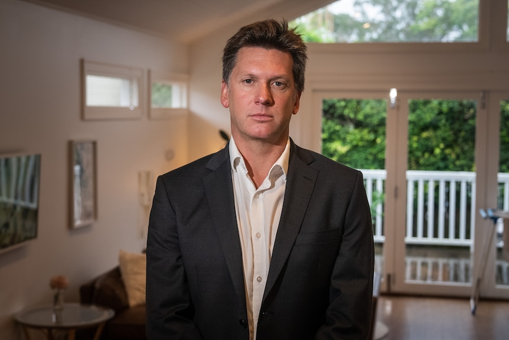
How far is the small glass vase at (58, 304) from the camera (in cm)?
425.0
